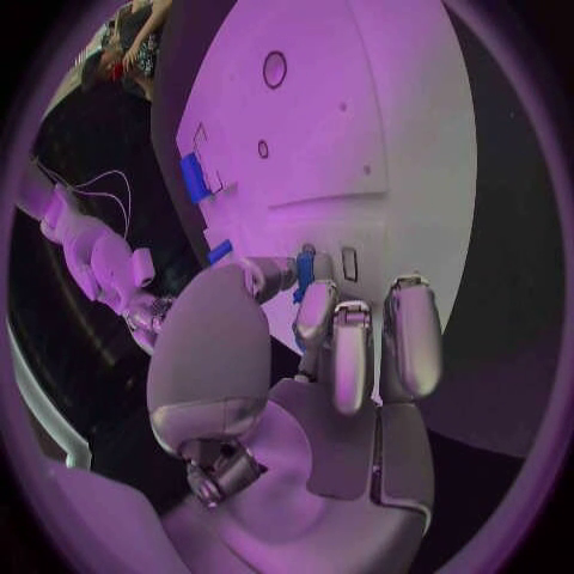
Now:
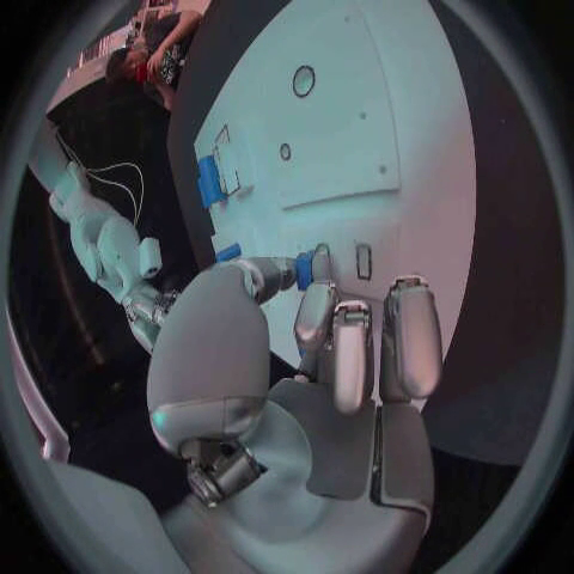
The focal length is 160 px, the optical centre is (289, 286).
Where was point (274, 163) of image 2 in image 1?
[254, 160]
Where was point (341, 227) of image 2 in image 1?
[327, 229]
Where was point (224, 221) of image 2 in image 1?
[214, 217]
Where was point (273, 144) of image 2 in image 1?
[250, 140]
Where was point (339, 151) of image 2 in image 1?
[319, 148]
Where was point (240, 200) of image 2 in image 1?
[227, 196]
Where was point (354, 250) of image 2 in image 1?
[340, 252]
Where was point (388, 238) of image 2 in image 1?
[375, 242]
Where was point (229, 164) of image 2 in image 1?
[209, 163]
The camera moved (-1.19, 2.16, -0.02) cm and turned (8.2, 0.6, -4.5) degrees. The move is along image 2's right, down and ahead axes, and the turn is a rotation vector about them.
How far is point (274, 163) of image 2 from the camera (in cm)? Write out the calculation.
Match in image 1: (254, 160)
Lens distortion: too large to triangulate
Depth by eye ≈ 13.8 cm
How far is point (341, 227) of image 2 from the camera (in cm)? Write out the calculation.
Match in image 1: (327, 229)
Lens distortion: too large to triangulate
Depth by eye ≈ 11.8 cm
